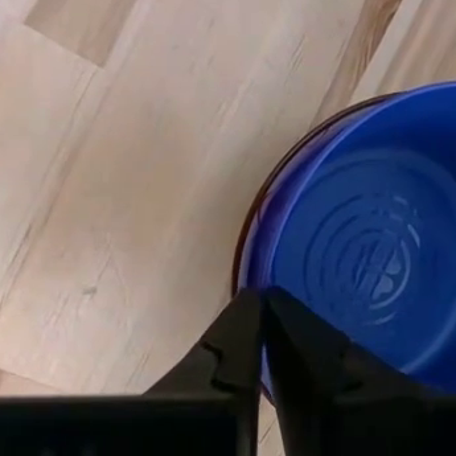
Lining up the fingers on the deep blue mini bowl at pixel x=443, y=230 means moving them 7 cm right and 0 cm up.
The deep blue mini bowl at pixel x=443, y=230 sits 16 cm from the camera.
